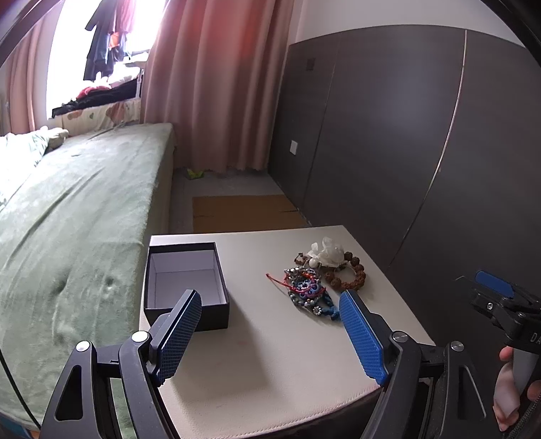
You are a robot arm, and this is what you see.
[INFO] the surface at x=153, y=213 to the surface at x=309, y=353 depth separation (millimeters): 295
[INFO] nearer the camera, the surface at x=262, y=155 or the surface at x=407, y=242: surface at x=407, y=242
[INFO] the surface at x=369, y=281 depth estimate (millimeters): 373
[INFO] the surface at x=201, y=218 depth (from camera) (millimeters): 1215
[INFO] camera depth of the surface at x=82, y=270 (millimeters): 272
